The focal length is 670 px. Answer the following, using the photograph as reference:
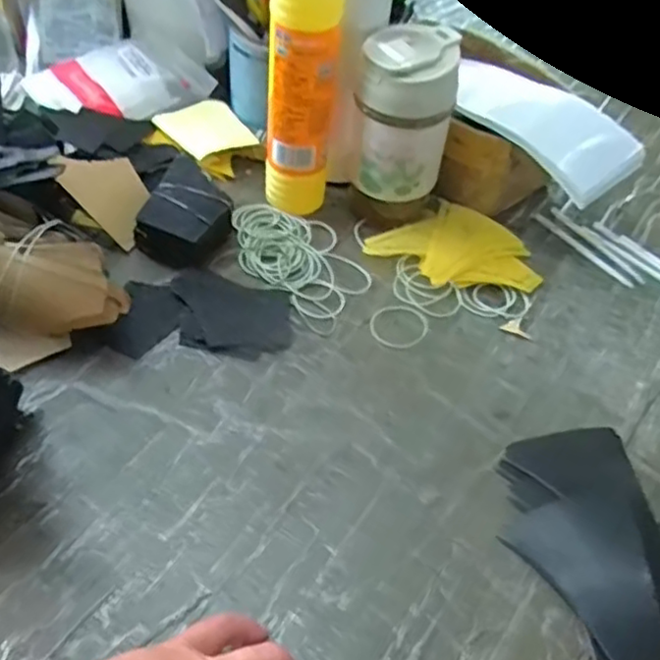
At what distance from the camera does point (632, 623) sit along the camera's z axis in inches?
15.19

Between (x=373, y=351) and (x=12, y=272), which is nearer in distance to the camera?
(x=12, y=272)

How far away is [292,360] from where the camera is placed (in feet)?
1.64

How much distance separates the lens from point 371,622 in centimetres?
38.4

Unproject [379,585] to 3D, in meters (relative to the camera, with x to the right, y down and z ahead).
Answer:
(0.029, 0.152, 0.398)

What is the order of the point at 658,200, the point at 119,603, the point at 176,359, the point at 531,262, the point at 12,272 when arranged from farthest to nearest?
the point at 658,200 > the point at 531,262 > the point at 176,359 > the point at 12,272 > the point at 119,603

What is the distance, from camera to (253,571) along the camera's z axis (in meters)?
0.40

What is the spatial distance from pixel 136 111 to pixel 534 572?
0.54m

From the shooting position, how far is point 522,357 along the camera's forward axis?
20.46 inches

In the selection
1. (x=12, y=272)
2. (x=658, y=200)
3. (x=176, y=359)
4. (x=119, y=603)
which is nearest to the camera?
(x=119, y=603)

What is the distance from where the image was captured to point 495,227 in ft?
1.96

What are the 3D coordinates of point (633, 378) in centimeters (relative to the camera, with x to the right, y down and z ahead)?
(23.2, 3.7, 51.2)

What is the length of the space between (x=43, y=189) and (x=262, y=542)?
0.34 meters

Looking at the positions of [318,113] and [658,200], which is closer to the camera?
[318,113]

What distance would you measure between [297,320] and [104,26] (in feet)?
1.34

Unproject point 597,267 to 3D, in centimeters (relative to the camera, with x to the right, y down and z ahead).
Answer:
(23.6, -5.5, 59.2)

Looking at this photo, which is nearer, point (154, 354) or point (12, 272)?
point (12, 272)

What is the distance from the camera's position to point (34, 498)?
16.41 inches

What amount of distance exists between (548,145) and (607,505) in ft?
0.97

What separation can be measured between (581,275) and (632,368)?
10.3 centimetres

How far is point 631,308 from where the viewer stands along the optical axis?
0.56 m

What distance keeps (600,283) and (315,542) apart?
341 mm

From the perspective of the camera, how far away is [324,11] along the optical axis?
485mm
